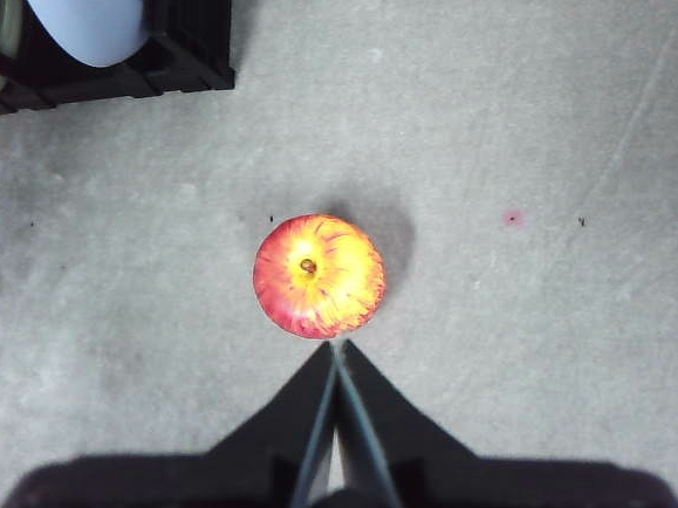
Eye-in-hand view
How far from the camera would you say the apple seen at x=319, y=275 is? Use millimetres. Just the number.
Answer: 292
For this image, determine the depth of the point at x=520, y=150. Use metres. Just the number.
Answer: 0.323
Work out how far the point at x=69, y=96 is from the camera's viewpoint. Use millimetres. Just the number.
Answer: 425
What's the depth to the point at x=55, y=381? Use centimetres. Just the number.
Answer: 41.6
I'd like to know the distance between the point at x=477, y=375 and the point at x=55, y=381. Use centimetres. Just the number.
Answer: 32.1
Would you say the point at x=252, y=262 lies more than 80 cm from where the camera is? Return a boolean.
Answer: False
